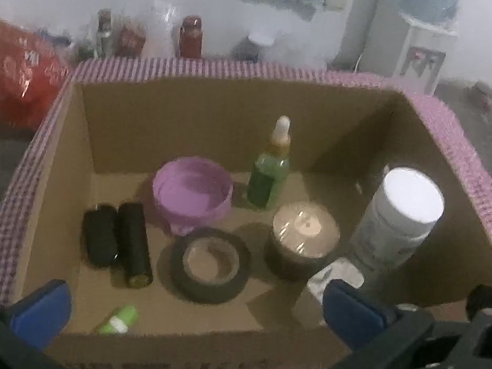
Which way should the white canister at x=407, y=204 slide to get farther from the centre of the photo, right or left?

Right.

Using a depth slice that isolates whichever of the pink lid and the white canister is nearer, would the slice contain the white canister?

Yes.

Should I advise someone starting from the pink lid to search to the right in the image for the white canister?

Yes.

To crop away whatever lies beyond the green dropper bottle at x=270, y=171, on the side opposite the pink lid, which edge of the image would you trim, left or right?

Right.

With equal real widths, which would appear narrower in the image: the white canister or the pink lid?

The pink lid.

